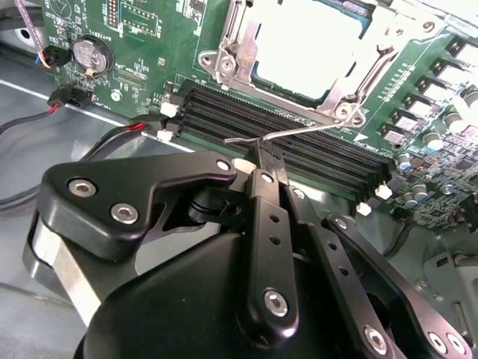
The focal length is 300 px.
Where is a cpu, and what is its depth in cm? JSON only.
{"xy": [302, 44], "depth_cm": 14.2}
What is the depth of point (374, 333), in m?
0.068
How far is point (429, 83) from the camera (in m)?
0.146
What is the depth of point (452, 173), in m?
0.187
